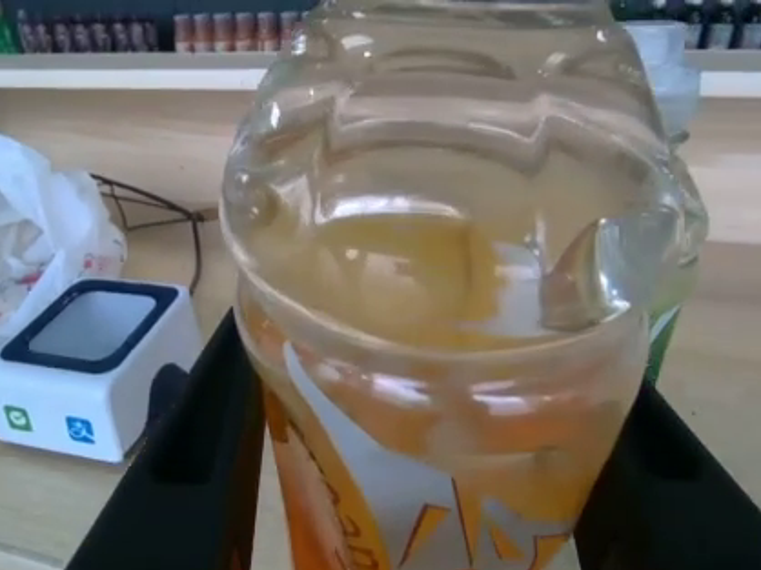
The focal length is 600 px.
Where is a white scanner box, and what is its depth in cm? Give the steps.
Position in the image: (66, 379)
Edges: (27, 445), (150, 284)
Span in pixels = sqrt((150 - 27)^2 + (445 - 284)^2) = 203 px
Real span: about 13.1 cm
Depth = focal length * real span / span in pixels = 600 * 13.1 / 203 = 38.7 cm
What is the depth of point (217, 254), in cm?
63.8
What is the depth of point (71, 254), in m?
0.522
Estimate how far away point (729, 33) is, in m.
1.501
